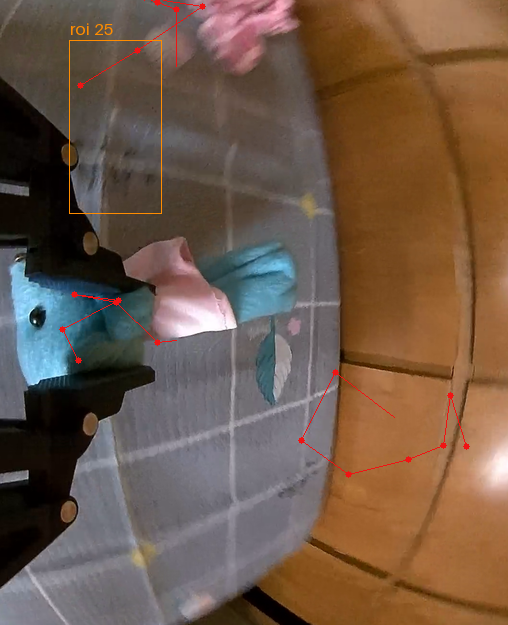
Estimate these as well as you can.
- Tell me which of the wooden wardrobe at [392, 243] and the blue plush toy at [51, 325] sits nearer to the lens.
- The blue plush toy.
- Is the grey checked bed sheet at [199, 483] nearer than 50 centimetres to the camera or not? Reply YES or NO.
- YES.
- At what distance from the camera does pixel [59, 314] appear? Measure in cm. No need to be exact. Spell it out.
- Eight centimetres.
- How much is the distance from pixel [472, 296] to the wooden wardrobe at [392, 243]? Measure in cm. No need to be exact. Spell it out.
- Twelve centimetres.
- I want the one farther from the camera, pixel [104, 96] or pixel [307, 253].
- Pixel [307, 253].
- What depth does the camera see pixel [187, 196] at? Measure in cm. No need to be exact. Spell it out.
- Twenty-two centimetres.
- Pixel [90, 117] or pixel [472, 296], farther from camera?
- Pixel [472, 296].
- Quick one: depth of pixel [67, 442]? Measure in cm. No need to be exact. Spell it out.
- Six centimetres.
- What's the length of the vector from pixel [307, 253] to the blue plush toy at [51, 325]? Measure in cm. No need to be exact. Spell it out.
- Twenty-eight centimetres.
